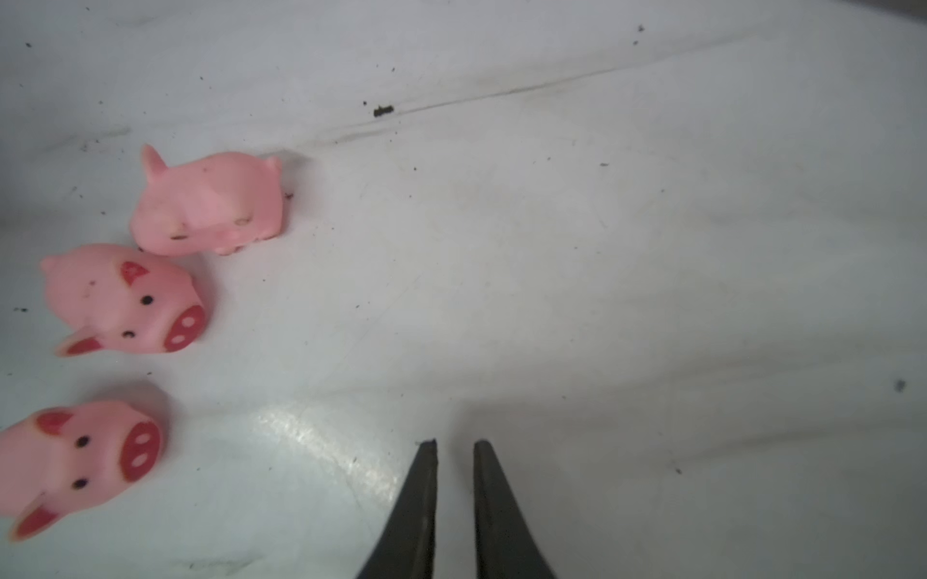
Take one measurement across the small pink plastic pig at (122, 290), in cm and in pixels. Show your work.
Real size ≈ 3.3 cm
Opposite edges: (121, 246), (125, 351)
Size in the image = sqrt((125 - 121)^2 + (351 - 246)^2) = 105 px
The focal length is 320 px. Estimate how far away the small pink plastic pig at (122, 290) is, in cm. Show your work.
Depth = focal length * real size / size in the image = 320 * 3.3 / 105 = 10.1 cm
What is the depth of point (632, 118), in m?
0.118
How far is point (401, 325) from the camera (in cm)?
11.6
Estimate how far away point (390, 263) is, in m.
0.120
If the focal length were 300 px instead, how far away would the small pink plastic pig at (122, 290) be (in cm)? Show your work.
Depth = focal length * real size / size in the image = 300 * 3.3 / 105 = 9.4 cm
